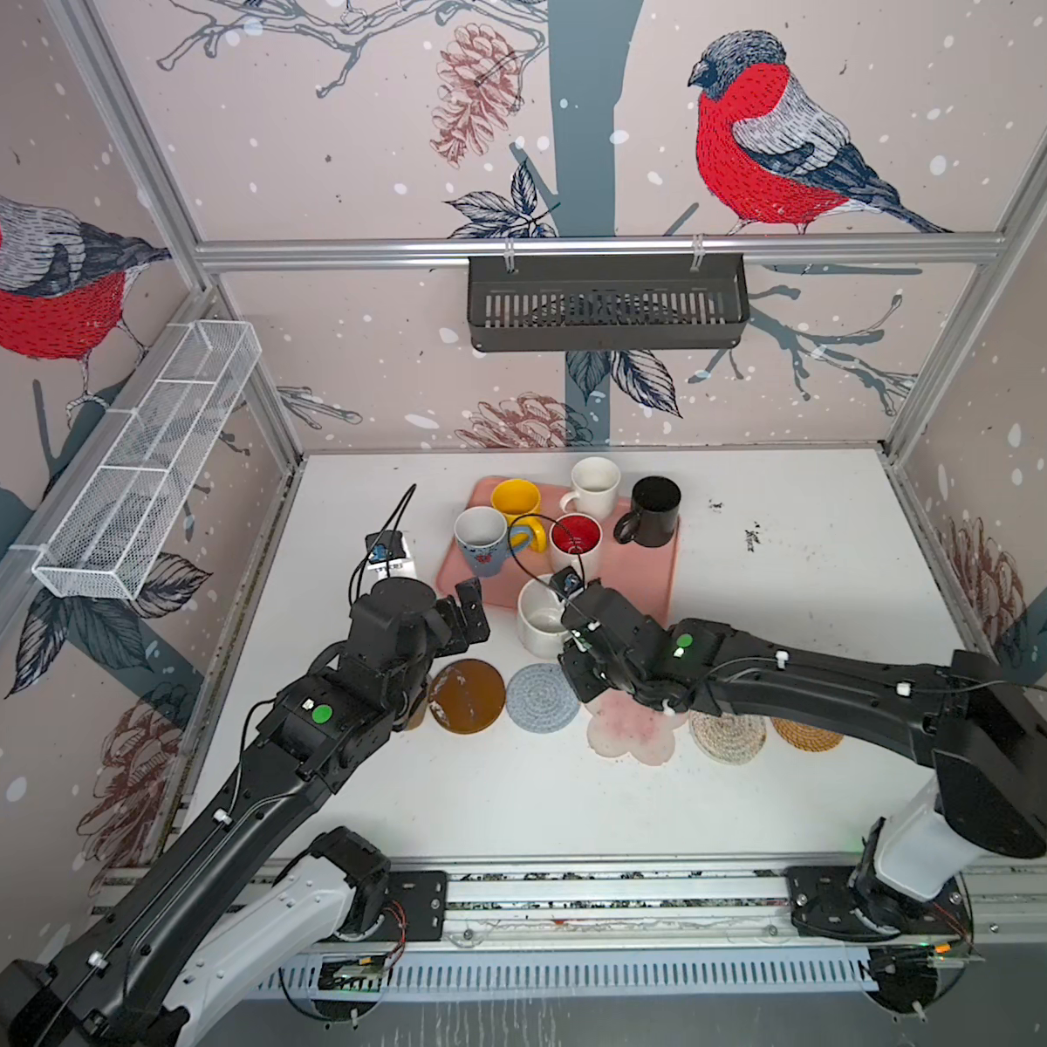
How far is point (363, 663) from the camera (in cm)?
53.6
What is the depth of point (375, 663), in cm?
52.9
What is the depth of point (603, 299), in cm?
107.9
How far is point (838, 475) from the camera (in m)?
1.19
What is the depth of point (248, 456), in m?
1.14
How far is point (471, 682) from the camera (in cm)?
92.7
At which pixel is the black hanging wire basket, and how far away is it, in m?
(516, 304), 0.963 m
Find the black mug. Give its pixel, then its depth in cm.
(652, 518), 104.3 cm
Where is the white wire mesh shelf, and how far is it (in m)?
(106, 543), 0.709 m
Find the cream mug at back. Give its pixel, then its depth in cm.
(595, 480), 109.7 cm
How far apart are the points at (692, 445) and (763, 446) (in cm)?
14.9
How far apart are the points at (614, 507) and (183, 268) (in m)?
0.76
